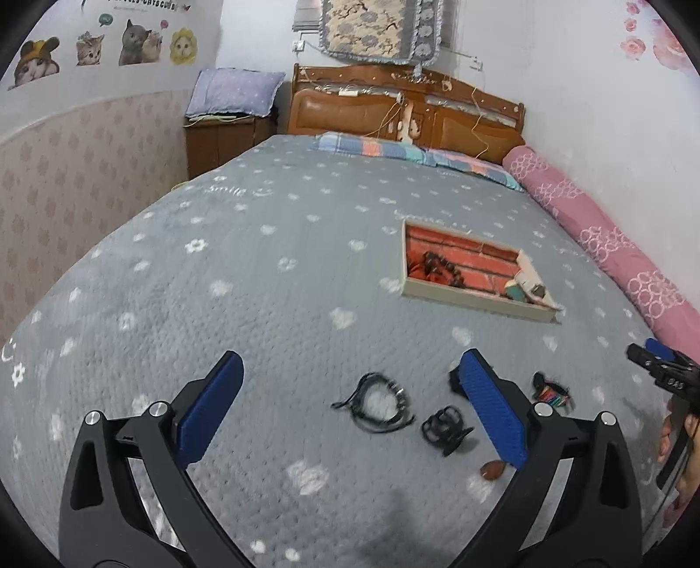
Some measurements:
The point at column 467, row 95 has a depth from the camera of 1532mm.
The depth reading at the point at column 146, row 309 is 333mm.
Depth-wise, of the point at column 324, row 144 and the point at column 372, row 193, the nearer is the point at column 372, row 193.
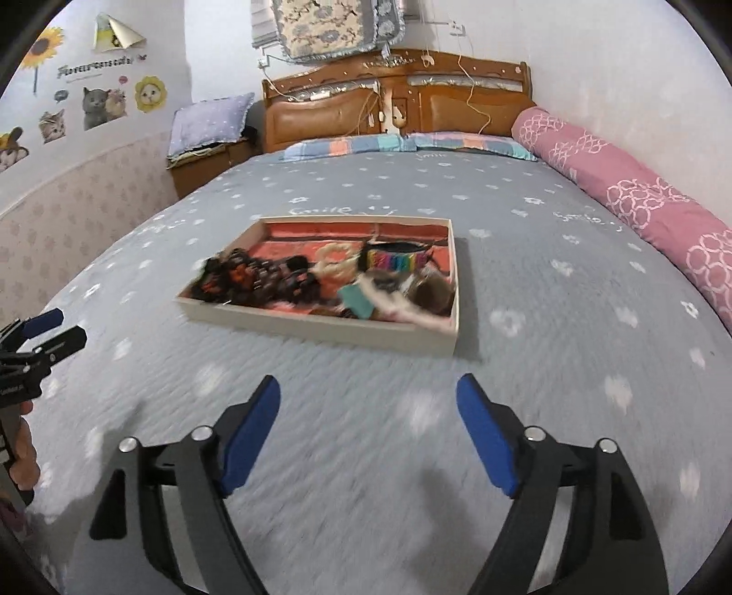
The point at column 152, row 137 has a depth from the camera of 1293mm.
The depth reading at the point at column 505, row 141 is 1135mm.
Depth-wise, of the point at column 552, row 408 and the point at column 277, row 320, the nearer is the point at column 552, row 408.
